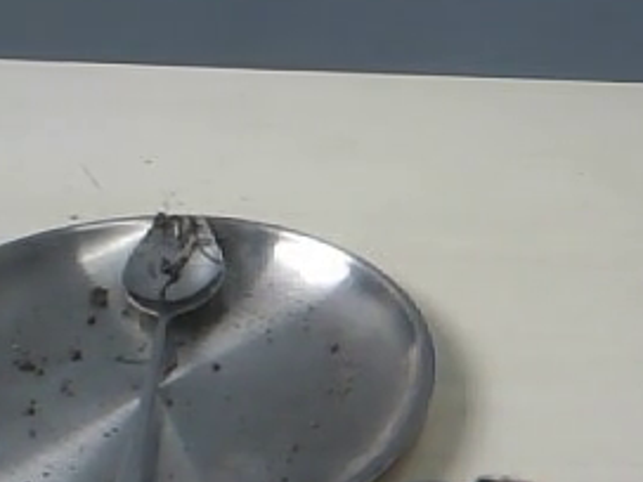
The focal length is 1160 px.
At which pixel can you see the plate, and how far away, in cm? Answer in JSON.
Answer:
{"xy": [291, 391], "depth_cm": 43.0}

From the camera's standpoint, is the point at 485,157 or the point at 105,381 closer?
the point at 105,381

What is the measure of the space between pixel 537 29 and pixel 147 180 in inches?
20.33

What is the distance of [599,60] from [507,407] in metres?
0.638

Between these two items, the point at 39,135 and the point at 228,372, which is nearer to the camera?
the point at 228,372

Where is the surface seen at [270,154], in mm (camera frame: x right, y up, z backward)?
(-25, 43, -596)

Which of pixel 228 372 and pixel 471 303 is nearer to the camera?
pixel 228 372

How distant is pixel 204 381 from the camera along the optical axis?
438 mm

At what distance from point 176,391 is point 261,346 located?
0.126 ft

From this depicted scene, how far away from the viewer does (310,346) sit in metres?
0.452

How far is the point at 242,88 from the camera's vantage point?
663 millimetres

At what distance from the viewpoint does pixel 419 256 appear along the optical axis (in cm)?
51.6

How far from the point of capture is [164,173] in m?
0.579

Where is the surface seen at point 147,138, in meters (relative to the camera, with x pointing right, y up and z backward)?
(-0.087, 0.052, -0.610)

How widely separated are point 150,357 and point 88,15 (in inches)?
23.85

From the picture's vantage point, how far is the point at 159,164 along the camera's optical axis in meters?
0.588

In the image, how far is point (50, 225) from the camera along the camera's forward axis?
1.764 feet

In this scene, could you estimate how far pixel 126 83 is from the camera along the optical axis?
2.189 feet
